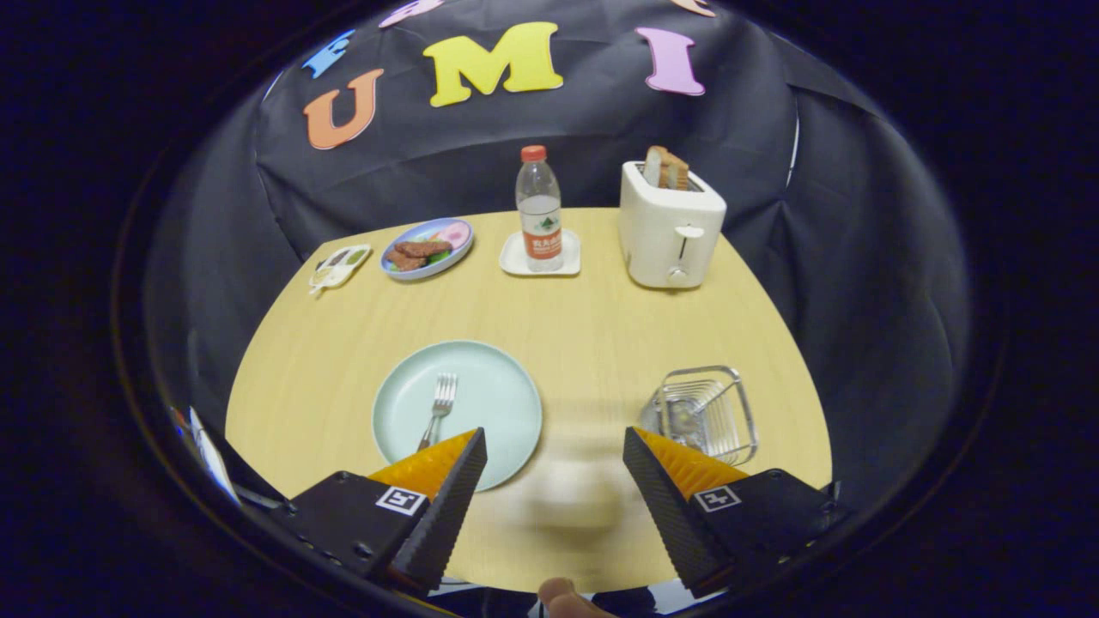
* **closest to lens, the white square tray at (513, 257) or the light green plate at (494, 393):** the light green plate
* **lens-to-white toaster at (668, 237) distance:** 32.7 centimetres
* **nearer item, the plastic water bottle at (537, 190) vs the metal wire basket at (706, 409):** the metal wire basket
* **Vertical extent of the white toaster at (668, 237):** 17.2 centimetres
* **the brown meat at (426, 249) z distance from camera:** 48.4 centimetres
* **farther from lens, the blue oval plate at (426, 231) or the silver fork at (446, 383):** the blue oval plate
